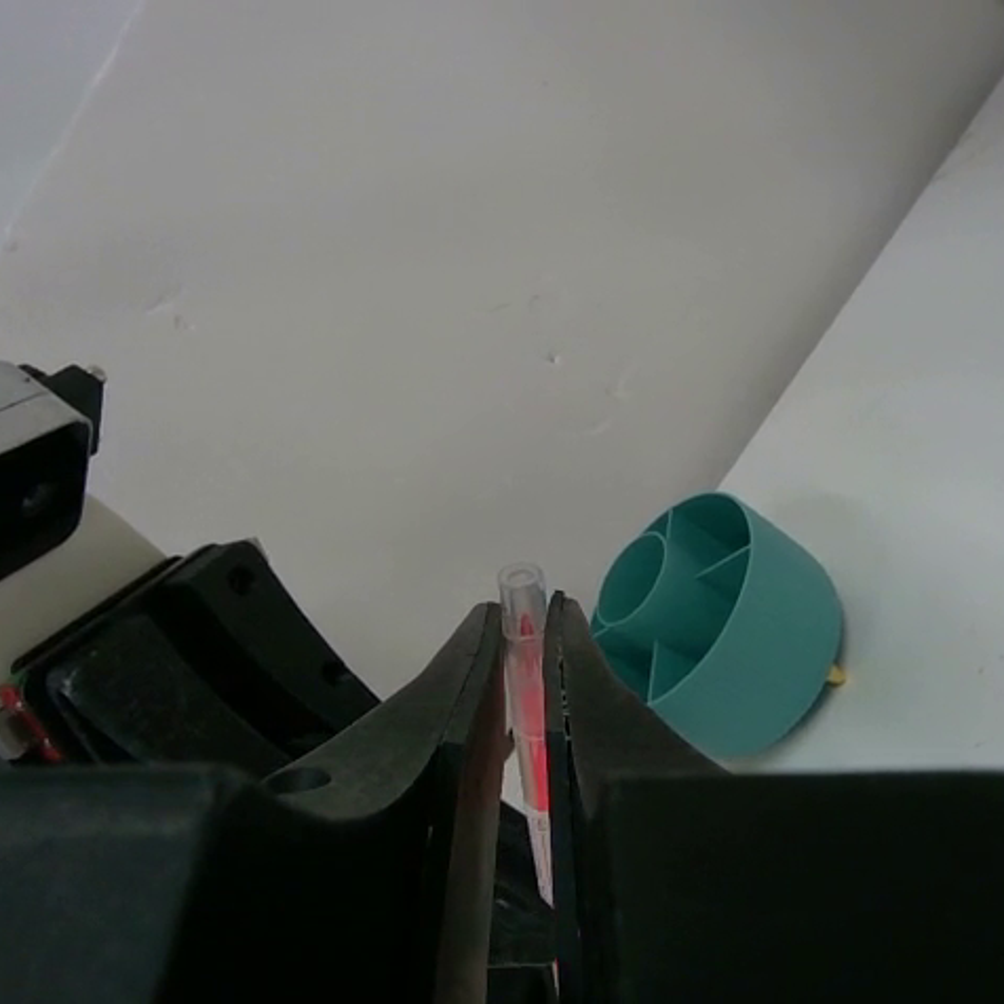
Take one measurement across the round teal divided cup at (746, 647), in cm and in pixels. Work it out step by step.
Actual span ≈ 14.0 cm
Opposite edges: (636, 537), (808, 709)
Span in the image = √((808 - 636)² + (709 - 537)²) = 243 px
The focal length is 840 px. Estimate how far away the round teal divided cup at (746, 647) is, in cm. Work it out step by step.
Distance = focal length · actual span / span in the image = 840 · 14.0 / 243 = 48.4 cm
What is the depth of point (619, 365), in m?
0.695
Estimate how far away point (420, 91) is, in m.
0.609
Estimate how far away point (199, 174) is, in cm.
59.3
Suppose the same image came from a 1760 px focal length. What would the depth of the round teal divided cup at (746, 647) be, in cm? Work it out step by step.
Distance = focal length · actual span / span in the image = 1760 · 14.0 / 243 = 101.4 cm
